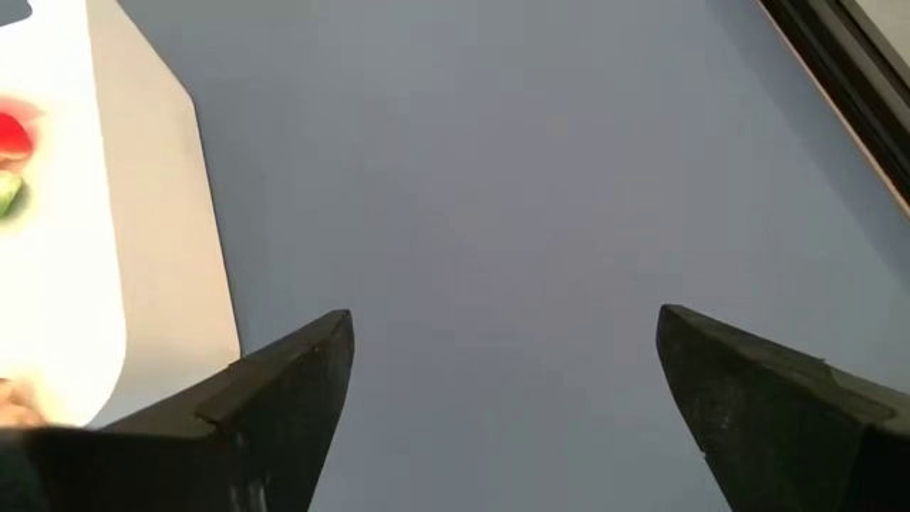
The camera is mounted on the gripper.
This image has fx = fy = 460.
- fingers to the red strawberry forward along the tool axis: 13.8 cm
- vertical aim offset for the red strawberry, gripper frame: up: 2.5 cm
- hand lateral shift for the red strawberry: left: 23.2 cm
